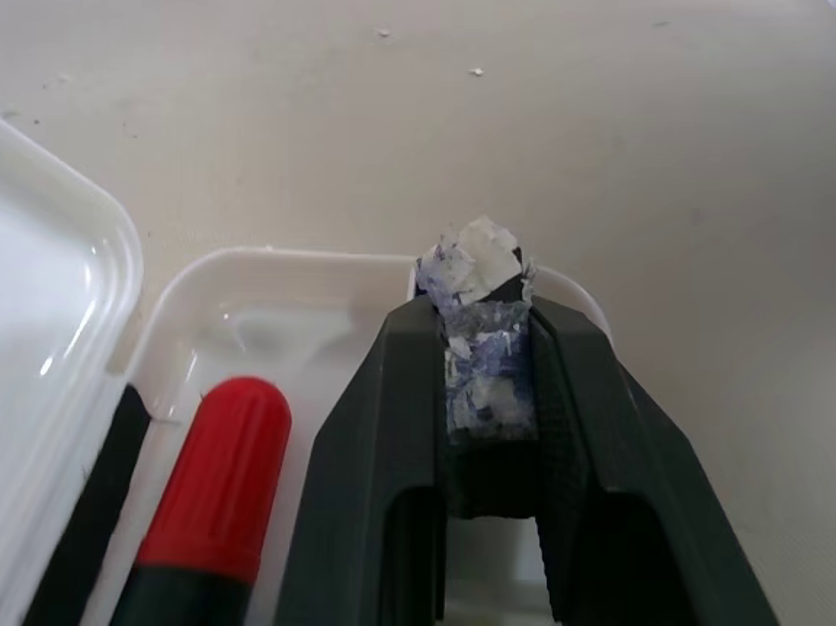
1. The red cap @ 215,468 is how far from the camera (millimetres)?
101
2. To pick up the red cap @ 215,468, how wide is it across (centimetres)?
2
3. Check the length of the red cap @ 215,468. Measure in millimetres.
34
